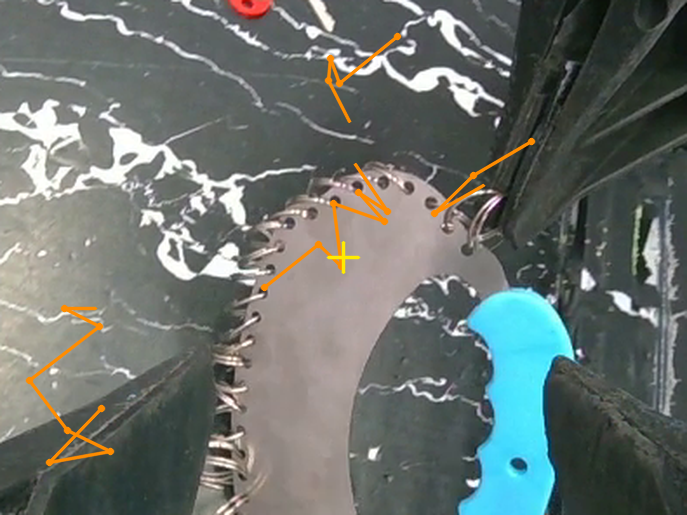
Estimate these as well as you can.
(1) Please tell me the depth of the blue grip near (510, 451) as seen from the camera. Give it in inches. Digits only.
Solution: 8.8
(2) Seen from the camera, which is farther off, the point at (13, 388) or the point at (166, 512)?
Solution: point at (13, 388)
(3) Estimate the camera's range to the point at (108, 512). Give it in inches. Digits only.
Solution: 3.7
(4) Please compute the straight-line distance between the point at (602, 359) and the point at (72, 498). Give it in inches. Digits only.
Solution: 14.0
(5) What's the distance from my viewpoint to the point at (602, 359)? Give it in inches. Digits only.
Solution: 15.2
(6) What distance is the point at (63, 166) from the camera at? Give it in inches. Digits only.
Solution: 11.5
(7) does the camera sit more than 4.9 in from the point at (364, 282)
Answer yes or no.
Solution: yes
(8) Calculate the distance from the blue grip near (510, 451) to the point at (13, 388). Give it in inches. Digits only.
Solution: 7.2
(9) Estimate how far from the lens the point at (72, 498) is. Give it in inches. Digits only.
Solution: 3.3
